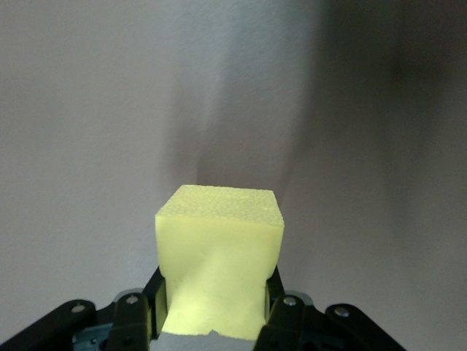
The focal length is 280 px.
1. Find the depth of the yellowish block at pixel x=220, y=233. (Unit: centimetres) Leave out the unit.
12.3
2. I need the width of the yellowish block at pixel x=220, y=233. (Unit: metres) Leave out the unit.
0.053
